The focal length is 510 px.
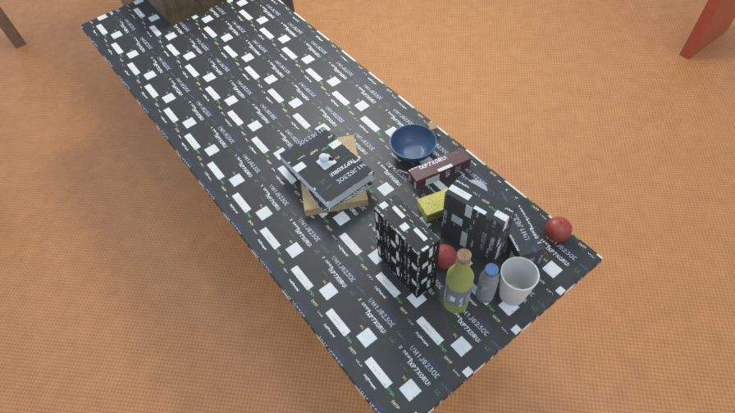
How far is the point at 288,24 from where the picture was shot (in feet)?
6.384

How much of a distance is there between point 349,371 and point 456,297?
0.296 m

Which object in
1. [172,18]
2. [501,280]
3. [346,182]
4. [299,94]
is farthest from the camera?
[172,18]

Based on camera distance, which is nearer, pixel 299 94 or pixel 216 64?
pixel 299 94

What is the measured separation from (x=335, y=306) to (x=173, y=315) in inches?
37.95

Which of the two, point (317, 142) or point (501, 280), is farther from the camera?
point (317, 142)

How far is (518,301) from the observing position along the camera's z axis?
3.977 feet

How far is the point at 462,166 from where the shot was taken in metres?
1.472

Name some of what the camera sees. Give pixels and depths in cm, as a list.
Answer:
- cup (518,278): 124.3 cm
- book (329,174): 141.6 cm
- box (407,245): 111.4 cm

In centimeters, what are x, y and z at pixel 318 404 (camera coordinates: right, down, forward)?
(-16.4, 66.6, 172.8)

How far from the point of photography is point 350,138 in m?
1.548

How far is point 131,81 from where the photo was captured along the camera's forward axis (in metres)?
1.808

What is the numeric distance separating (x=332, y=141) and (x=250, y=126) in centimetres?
32.2

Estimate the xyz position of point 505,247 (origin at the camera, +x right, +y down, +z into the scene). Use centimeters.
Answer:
(35.3, 10.6, 131.3)

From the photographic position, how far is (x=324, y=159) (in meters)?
1.422

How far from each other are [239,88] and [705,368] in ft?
6.000

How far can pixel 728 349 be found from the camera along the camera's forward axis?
68.86 inches

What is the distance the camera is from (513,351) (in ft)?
5.876
